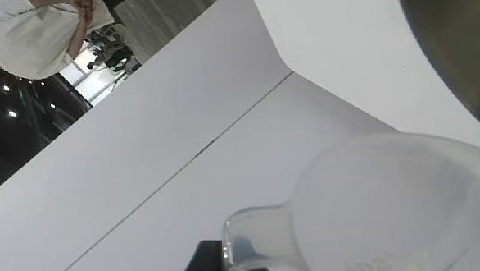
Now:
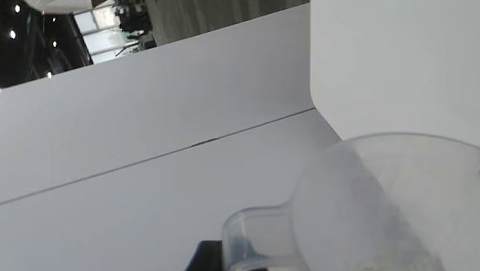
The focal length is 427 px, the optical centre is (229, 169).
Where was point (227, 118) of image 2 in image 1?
[219, 114]
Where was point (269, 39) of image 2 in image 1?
[228, 21]
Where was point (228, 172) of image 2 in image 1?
[239, 165]
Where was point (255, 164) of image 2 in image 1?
[260, 147]
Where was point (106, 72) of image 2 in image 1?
[94, 119]
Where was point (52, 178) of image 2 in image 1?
[85, 236]
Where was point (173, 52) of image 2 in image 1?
[146, 74]
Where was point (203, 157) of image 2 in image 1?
[211, 160]
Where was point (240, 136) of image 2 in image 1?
[237, 126]
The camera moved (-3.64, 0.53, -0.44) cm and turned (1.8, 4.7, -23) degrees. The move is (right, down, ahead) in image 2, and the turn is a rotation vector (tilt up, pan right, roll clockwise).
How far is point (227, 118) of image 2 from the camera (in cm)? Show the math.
Match in image 1: (219, 114)
Lens distortion: small
Without the rotation = (219, 114) rotated by (-1.8, -4.7, 23) degrees = (205, 121)
Shift in x = 205 - 227 = -22 px
Pixels from centre = 205 - 229 = -24 px
Depth = (focal length * move right - pixels from centre * move ahead) / shift = (427 * (-3.64) - (-24) * (-0.44)) / (-22) = (-1554.28 - 10.56) / (-22) = -1564.84 / (-22) = 71.1 cm
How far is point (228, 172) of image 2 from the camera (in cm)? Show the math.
Match in image 1: (239, 165)
Lens distortion: small
Without the rotation = (239, 165) rotated by (-1.8, -4.7, 23) degrees = (203, 175)
Shift in x = 203 - 228 = -25 px
Pixels from centre = 203 - 229 = -26 px
Depth = (focal length * move right - pixels from centre * move ahead) / shift = (427 * (-3.64) - (-26) * (-0.44)) / (-25) = (-1554.28 - 11.44) / (-25) = -1565.72 / (-25) = 62.6 cm
